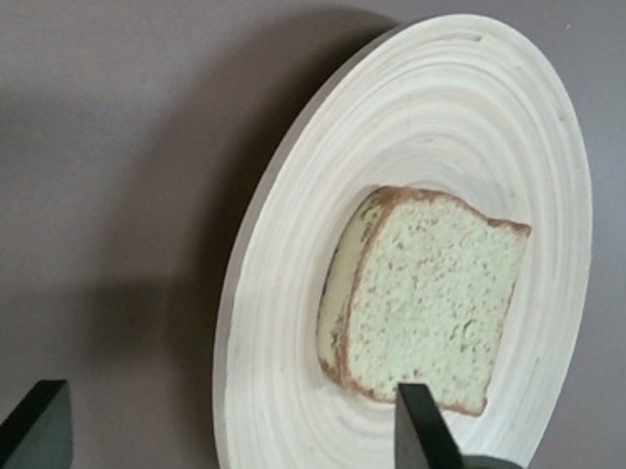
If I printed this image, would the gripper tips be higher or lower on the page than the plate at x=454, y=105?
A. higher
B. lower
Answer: B
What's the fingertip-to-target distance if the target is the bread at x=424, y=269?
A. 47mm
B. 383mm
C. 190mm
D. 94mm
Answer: C
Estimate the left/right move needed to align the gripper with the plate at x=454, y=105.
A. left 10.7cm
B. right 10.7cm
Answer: B
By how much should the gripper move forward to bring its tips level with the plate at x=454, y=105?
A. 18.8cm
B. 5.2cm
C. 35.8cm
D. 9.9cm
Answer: A
